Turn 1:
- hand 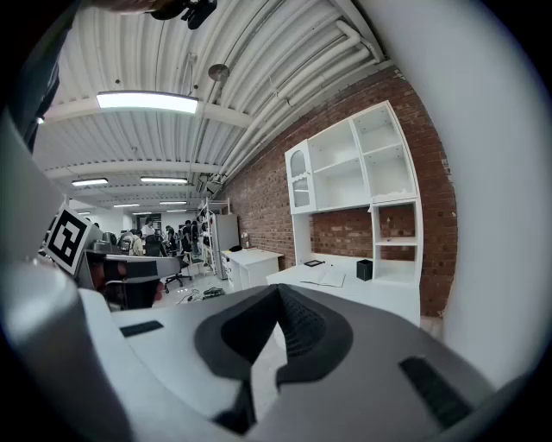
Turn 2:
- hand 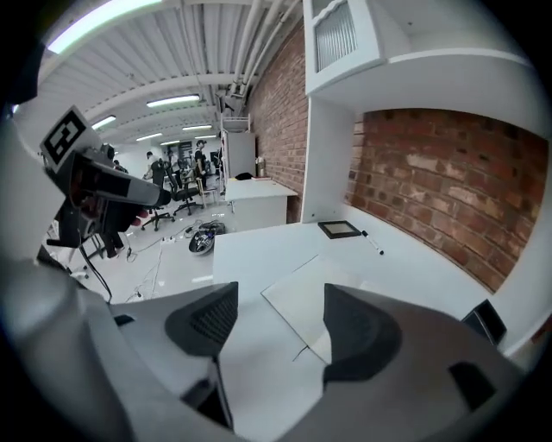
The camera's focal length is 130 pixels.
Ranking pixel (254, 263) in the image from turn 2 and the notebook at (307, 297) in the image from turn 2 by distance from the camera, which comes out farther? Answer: pixel (254, 263) in the image from turn 2
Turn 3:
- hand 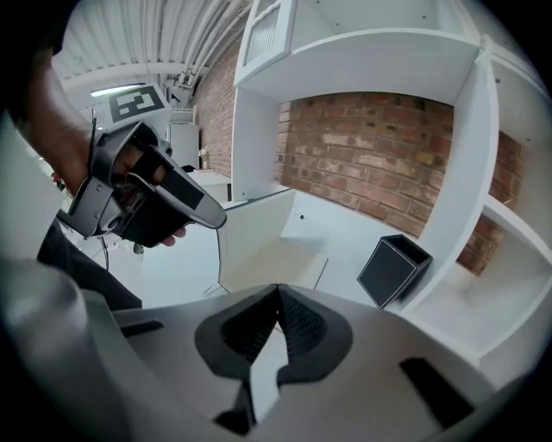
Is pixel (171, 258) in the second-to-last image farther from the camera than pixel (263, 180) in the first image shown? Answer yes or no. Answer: no
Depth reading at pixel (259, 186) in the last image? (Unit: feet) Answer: roughly 2.2 ft
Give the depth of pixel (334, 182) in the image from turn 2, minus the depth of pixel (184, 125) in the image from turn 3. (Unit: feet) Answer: -3.6 ft
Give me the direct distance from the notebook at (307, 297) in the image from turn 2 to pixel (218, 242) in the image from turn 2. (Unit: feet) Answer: roughly 1.1 ft
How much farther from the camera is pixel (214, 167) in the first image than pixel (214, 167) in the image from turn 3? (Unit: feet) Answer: 5.2 ft
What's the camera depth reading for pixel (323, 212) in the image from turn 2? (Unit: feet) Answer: roughly 2.0 ft
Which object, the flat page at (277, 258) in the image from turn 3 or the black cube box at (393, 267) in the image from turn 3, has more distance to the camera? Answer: the flat page
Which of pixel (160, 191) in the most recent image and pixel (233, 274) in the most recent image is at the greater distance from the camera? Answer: pixel (233, 274) in the most recent image
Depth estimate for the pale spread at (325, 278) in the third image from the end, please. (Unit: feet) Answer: roughly 3.0 ft
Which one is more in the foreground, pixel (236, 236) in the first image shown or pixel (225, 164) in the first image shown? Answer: pixel (225, 164) in the first image shown
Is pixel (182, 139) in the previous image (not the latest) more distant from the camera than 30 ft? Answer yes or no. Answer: no
